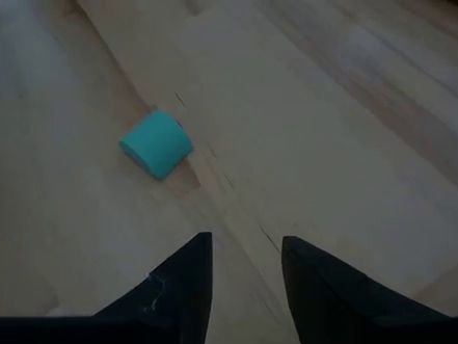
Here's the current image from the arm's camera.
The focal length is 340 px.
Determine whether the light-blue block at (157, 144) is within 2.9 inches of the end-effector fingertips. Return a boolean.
false

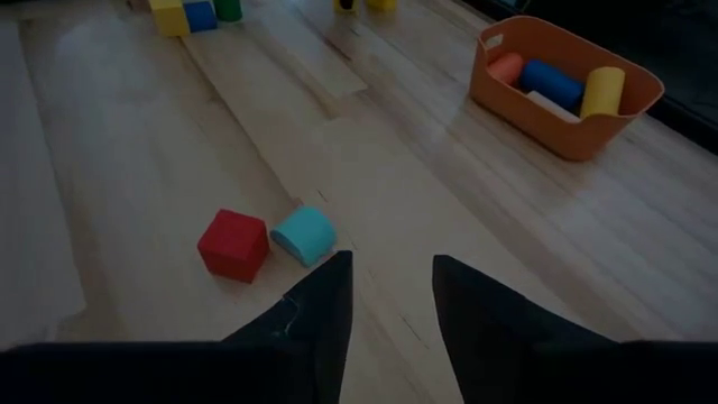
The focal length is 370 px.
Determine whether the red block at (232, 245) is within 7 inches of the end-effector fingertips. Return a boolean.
true

